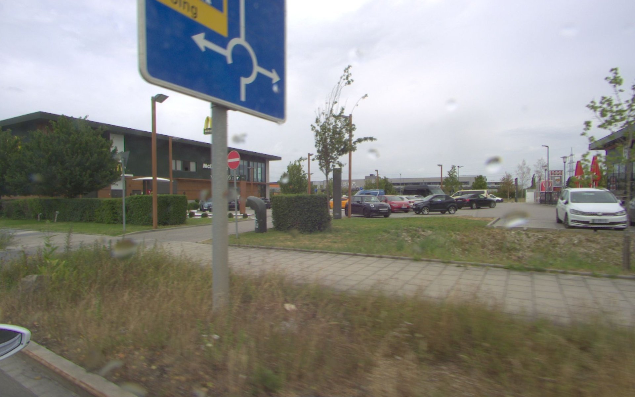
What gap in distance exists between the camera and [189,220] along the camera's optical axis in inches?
787

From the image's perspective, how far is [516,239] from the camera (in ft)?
39.9

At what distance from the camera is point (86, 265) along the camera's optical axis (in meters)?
5.92

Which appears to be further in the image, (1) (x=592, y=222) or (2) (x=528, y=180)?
(2) (x=528, y=180)

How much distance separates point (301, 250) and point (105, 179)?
18.3 metres

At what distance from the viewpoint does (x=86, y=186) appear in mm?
20686

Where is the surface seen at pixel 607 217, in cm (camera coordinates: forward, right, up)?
(1204, 1072, -45)

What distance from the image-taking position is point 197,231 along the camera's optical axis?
1380 centimetres

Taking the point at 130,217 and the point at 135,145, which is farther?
the point at 135,145

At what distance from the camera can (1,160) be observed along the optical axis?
2378 centimetres

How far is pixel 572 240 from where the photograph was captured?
11.8m

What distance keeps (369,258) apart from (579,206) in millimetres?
10684

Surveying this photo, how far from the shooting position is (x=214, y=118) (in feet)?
14.6

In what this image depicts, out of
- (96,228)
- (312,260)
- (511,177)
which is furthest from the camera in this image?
(511,177)

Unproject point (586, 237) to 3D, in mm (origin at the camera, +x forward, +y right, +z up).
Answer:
(11782, 9736, -1128)

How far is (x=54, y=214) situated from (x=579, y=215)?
2792 centimetres

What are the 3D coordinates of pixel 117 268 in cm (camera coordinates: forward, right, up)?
(608, -374, -115)

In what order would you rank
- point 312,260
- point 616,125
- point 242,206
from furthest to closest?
point 242,206 → point 616,125 → point 312,260

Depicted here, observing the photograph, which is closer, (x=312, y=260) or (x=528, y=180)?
(x=312, y=260)

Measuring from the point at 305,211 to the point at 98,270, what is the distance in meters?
7.61

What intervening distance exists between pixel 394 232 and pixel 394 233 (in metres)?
0.04

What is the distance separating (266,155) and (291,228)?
50.7 metres

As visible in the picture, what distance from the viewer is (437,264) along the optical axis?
21.7 ft
